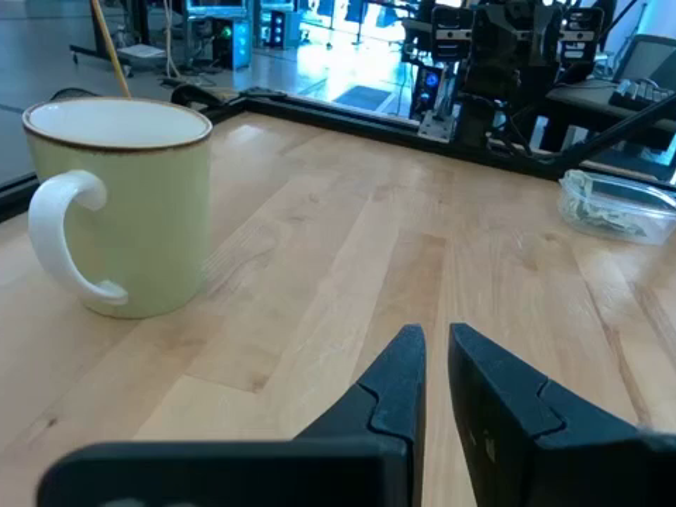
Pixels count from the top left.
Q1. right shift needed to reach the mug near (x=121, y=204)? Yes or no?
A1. no

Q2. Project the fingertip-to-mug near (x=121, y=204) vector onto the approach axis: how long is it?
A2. 15.0 centimetres

